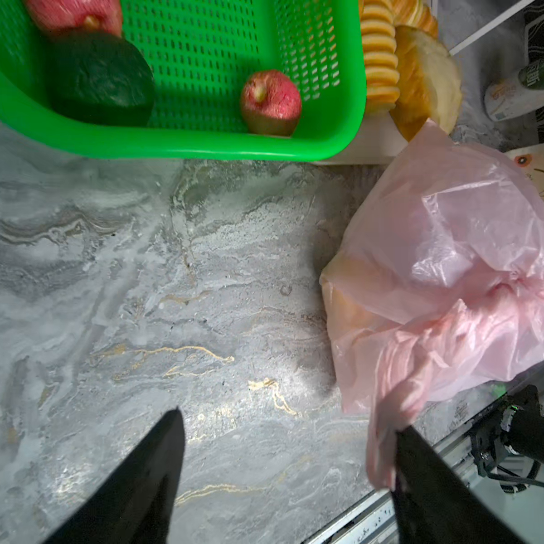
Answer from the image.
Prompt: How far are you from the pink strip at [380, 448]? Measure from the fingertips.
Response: 29 millimeters

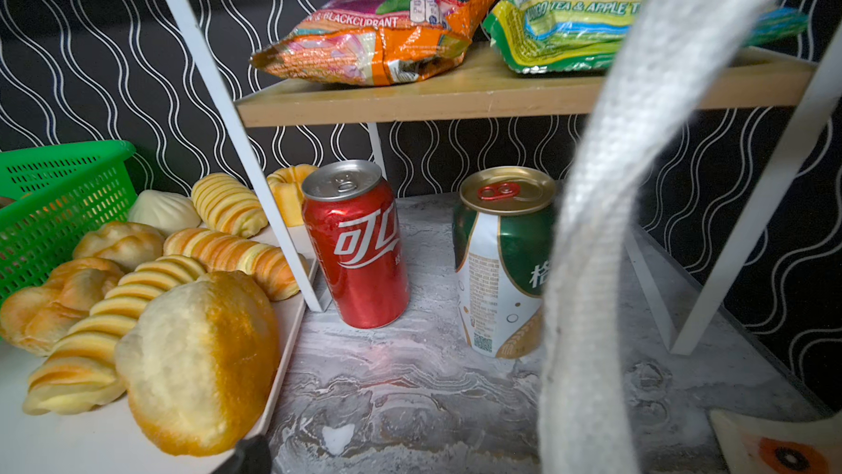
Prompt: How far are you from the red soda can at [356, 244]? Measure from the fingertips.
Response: 139 millimeters

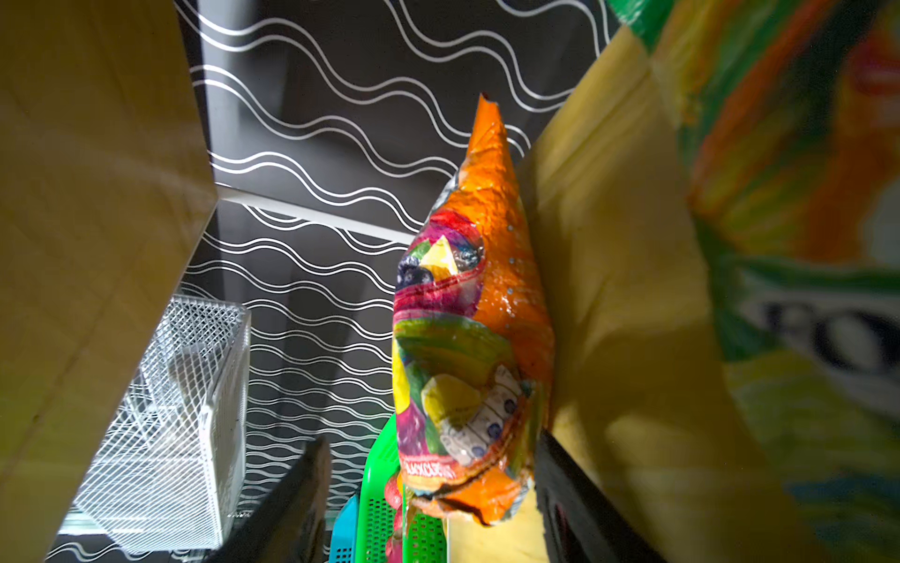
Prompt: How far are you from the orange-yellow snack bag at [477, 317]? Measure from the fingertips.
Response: 43 millimeters

